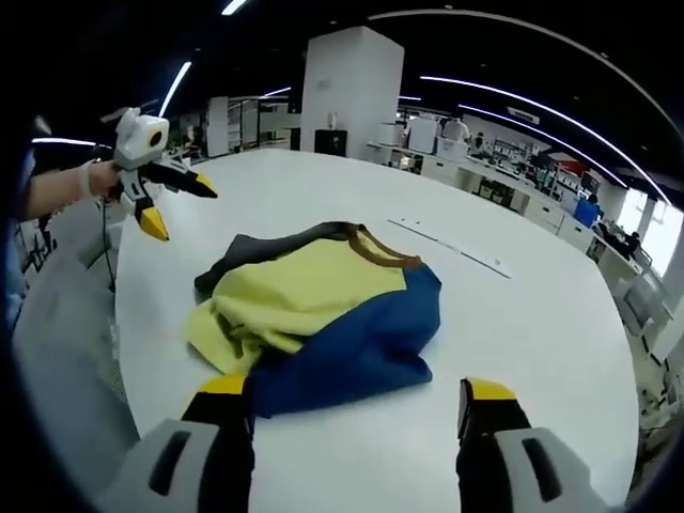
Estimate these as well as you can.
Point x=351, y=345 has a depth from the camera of 18.0 centimeters.
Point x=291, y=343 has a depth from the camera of 18.5 centimeters.
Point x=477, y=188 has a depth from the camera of 386.4 centimeters.
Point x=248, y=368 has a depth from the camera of 18.1 centimeters.
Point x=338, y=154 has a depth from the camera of 245.2 centimeters.
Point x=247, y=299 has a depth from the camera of 21.0 centimeters.
